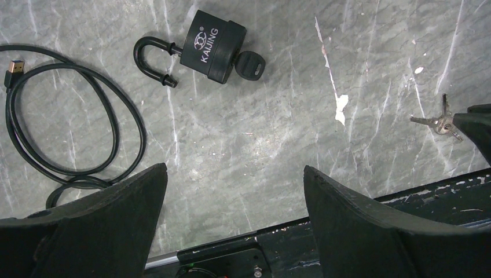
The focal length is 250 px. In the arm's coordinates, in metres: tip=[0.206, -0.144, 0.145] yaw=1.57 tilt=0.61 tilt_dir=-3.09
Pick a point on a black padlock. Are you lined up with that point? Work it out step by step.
Black padlock: at (208, 53)
Where the gripper would land, going straight down: (244, 122)
Offset right in the picture ≈ -0.032 m
Offset up in the picture ≈ 0.072 m
Picture right, in the arm's axes = (cos(yaw), sin(yaw)) = (cos(1.57), sin(1.57)) = (0.001, 1.000)
Picture up, in the arm's axes = (-sin(yaw), cos(yaw)) = (-1.000, 0.001)
Move = offset right × picture right + offset up × picture up = -0.032 × (0.001, 1.000) + 0.072 × (-1.000, 0.001) = (-0.072, -0.032) m
New position = tip + move = (0.206, -0.144) + (-0.072, -0.032) = (0.134, -0.176) m
Distance to move = √((-0.072)² + (-0.032)²) = 0.079 m
Lined up (within 0.02 m)? 0.079 ≥ 0.02, so no
